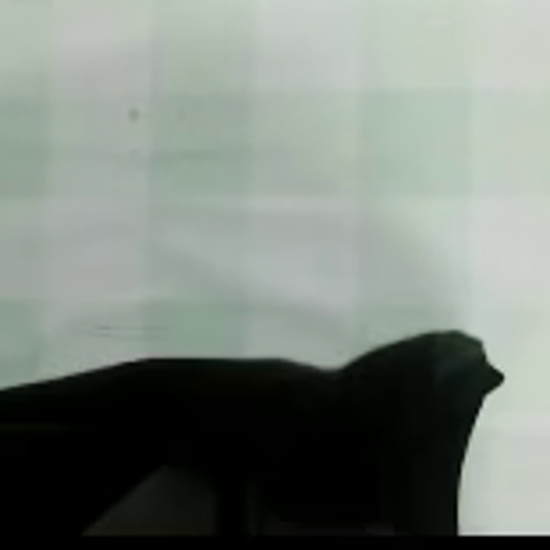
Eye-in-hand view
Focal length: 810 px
What distance is the spot at pixel (76, 335) from the camera at?
1) 15 centimetres
2) 30 centimetres
Answer:
2)
Distance of the spot at pixel (548, 136) from the lens?
1) 30 centimetres
2) 14 centimetres
Answer:
1)
Tell me how far into the scene the spot at pixel (5, 79) sits, measured from the camera.
1) 47 centimetres
2) 31 centimetres
Answer:
2)
At what distance from the camera does the spot at pixel (331, 214) appear?
1) 30 centimetres
2) 60 centimetres
Answer:
1)
The spot at pixel (498, 434) — depth?
1) 29 centimetres
2) 53 centimetres
Answer:
1)
